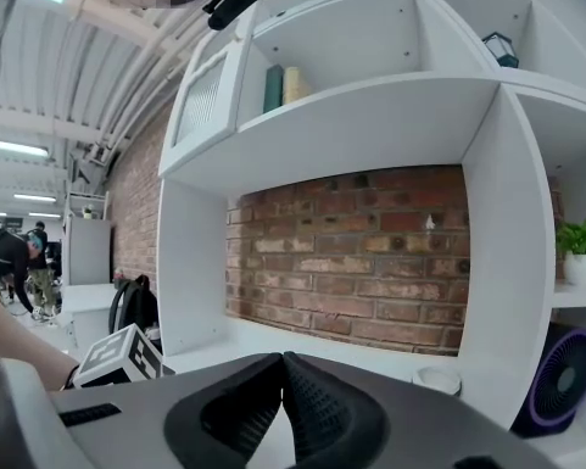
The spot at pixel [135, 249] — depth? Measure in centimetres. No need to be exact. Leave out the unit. 135
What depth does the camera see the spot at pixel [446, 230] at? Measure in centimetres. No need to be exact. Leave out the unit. 41
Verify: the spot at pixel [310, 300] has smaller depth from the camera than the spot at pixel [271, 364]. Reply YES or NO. NO.
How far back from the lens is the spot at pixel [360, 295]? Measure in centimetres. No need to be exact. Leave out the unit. 49
